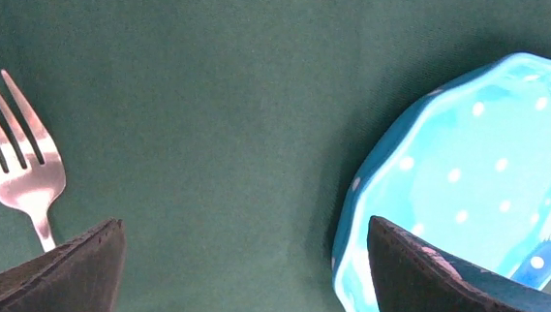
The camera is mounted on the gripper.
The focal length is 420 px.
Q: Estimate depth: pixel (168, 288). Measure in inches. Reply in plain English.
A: Roughly 8in.
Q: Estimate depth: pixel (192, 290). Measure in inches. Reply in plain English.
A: Roughly 8in.
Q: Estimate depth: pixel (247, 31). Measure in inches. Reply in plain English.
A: Roughly 7in.
